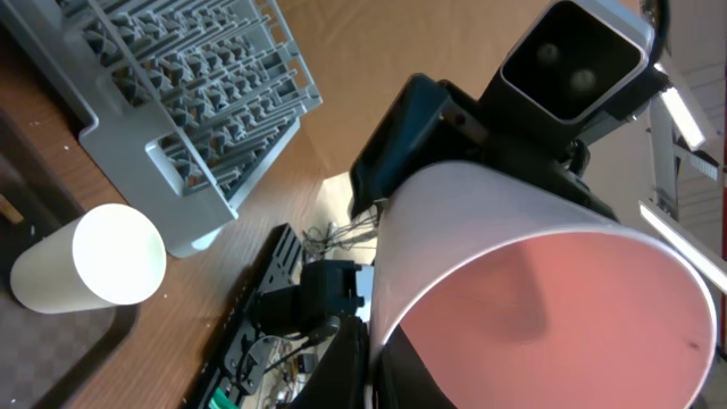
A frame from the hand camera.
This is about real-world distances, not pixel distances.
Input: Straight-line distance, pixel column 350, row 294 to pixel column 674, row 223?
Output: about 473.8 centimetres
Input: What distance separates pixel column 694, row 93 from the camera?
Output: about 301.8 centimetres
Input: How far back from the lens is pixel column 258, row 93?
Output: about 68.1 centimetres
Input: Tell me the distance from the viewpoint to pixel column 173, row 109.
Output: about 47.8 centimetres
Input: Do you think pixel column 653, row 35 or pixel column 674, row 223 is closer to the camera?
Output: pixel column 653, row 35
